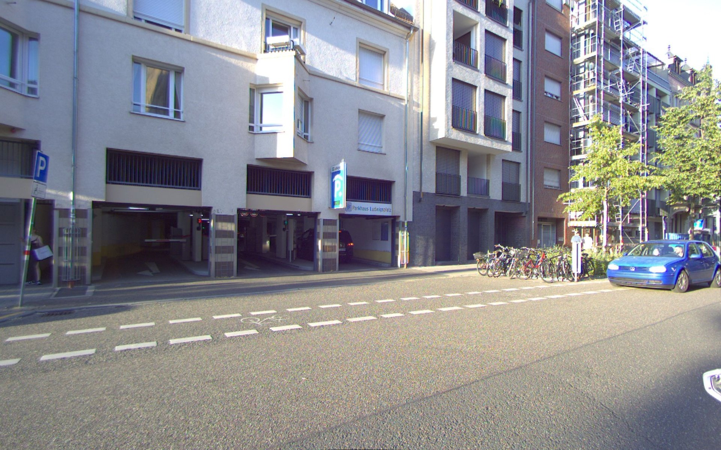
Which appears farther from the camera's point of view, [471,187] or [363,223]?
[471,187]

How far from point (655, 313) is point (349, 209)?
10.6 meters

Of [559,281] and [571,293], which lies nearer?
[571,293]

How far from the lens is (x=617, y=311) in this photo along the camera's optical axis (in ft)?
23.1

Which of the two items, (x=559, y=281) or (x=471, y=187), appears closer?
(x=559, y=281)

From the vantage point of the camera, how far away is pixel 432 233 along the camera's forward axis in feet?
58.1

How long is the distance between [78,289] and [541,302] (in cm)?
1126

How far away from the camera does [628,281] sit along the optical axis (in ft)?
34.5

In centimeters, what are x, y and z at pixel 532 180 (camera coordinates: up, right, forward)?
(276, 1020, 2232)

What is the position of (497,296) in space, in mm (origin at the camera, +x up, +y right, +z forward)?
(-1623, 3303, 9072)

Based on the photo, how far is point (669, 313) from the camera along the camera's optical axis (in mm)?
6906

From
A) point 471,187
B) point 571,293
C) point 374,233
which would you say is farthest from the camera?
point 471,187

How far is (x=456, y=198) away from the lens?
18.7m

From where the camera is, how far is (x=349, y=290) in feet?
31.9

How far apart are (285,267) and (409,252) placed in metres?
5.65

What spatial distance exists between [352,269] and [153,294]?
289 inches

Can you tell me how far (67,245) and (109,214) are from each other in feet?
34.6

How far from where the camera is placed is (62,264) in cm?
999

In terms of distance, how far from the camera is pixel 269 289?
33.2 ft

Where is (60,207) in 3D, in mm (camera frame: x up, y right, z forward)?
(511, -8171, 9976)

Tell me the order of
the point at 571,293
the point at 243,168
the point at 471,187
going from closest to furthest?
the point at 571,293
the point at 243,168
the point at 471,187

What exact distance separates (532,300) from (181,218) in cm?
1725

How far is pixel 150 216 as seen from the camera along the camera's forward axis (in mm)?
31153
